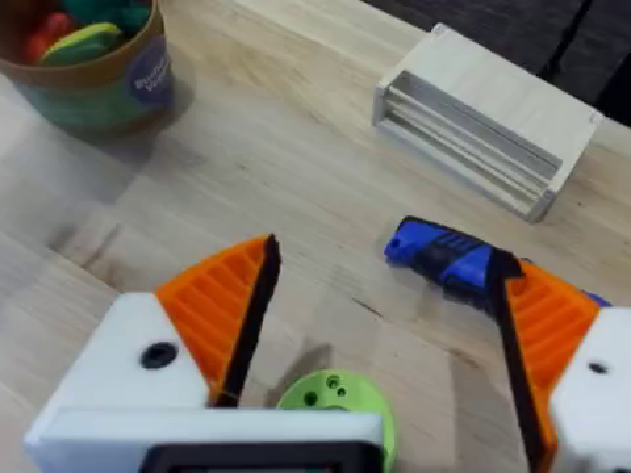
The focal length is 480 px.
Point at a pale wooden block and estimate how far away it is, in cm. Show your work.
Position in the image: (489, 118)
Opposite edges: (394, 67), (571, 171)
Apparent span = √((571 - 394)² + (171 - 67)²) = 205 px
Physical span ≈ 18.1 cm
Distance from the camera = focal length · physical span / apparent span = 480 · 18.1 / 205 = 42.4 cm
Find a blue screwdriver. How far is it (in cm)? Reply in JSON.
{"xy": [454, 256], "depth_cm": 37.8}
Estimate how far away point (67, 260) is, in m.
0.38
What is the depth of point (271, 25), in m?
0.53
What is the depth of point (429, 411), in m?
0.36
